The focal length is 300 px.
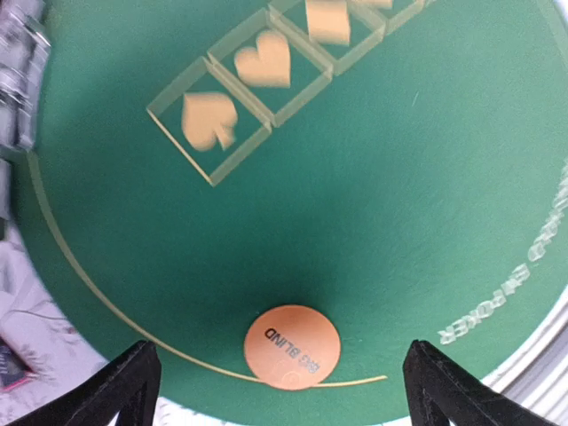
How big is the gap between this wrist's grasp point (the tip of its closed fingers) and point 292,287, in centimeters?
5.7

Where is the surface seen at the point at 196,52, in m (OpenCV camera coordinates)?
(-0.049, -0.090, 0.154)

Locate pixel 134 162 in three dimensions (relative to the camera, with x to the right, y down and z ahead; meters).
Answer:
(-0.081, -0.026, 0.153)

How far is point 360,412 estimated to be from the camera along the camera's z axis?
0.476ft

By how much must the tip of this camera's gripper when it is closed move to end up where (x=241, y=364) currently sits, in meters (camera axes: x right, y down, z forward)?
(-0.022, 0.032, 0.054)

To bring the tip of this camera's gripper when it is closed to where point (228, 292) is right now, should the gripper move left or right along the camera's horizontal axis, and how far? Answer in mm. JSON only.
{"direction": "left", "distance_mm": 27}

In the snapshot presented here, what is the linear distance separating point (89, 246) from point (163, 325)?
0.064 metres

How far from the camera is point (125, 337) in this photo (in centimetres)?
15.0

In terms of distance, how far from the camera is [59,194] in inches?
6.04

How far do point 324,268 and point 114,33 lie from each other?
0.645 feet

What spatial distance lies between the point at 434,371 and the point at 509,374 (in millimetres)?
145

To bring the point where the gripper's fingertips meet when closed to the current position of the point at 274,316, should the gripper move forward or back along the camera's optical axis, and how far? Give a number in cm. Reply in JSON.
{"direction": "forward", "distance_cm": 5.2}

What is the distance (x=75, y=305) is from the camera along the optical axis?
0.151m

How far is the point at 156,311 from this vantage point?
150mm

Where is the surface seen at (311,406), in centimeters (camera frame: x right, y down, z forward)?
(1.7, 11.1, 14.6)

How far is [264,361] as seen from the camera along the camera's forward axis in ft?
0.472

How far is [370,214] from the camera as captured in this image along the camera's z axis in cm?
14.9

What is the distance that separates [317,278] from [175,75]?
135 mm

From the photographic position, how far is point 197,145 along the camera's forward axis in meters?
0.152

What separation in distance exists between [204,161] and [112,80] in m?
0.084

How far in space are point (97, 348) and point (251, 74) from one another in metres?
0.187

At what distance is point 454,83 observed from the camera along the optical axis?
0.492 ft
